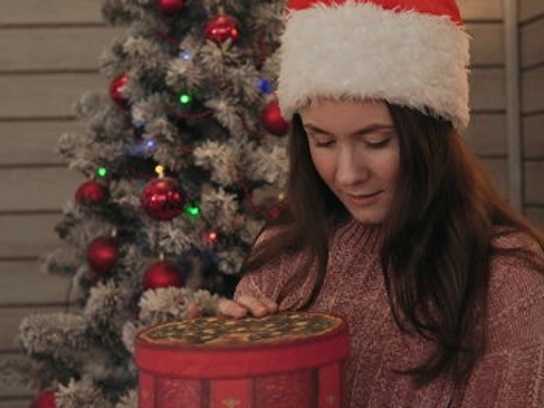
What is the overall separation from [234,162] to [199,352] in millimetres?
1354

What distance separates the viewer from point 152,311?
228cm

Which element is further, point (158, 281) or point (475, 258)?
point (158, 281)

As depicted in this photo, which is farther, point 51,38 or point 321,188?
point 51,38

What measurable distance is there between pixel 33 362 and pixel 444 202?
5.84 feet

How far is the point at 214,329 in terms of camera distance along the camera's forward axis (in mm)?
1146

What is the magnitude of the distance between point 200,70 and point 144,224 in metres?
0.40

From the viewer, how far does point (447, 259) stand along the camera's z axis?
1.32 m

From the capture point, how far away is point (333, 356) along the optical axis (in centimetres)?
108

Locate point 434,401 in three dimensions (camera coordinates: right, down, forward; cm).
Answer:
(21, 25, 131)

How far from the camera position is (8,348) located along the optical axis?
10.9ft

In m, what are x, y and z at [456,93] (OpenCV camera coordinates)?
(0.25, -0.15, 1.38)

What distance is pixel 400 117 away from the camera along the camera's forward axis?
4.31 feet

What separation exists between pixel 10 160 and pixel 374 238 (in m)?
2.15

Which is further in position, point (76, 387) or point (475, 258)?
point (76, 387)

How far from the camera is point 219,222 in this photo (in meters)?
2.37

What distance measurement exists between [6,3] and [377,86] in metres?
2.31

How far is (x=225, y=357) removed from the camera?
1.03 meters

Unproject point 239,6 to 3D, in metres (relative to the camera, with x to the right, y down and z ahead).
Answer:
(-0.08, -0.47, 2.48)

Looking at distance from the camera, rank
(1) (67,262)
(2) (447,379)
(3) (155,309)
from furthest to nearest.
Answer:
(1) (67,262), (3) (155,309), (2) (447,379)

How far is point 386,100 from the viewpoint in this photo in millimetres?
1309

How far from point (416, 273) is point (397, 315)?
0.06 m

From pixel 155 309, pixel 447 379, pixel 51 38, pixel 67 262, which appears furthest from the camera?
pixel 51 38
